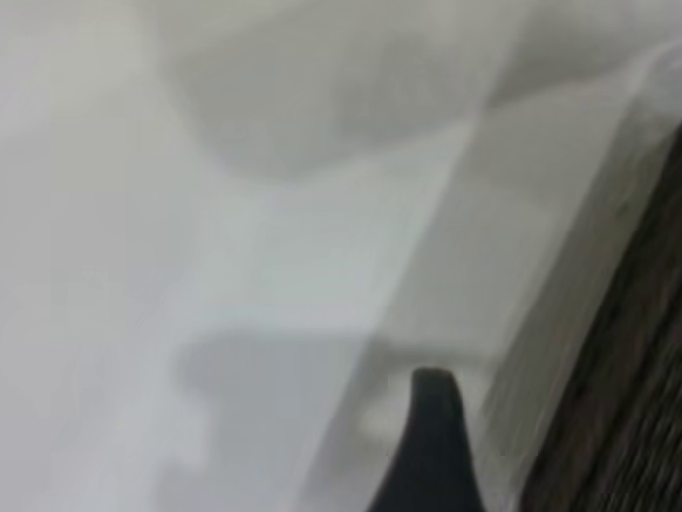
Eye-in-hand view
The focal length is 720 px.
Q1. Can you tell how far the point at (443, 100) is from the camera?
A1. It's about 0.368 m away.

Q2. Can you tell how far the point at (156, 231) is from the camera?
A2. It's about 0.352 m away.

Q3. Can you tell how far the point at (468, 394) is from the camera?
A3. It's about 0.346 m away.

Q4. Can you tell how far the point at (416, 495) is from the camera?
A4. It's about 0.087 m away.

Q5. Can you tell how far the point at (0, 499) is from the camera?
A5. It's about 0.328 m away.

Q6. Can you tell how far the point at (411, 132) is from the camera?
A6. It's about 0.365 m away.

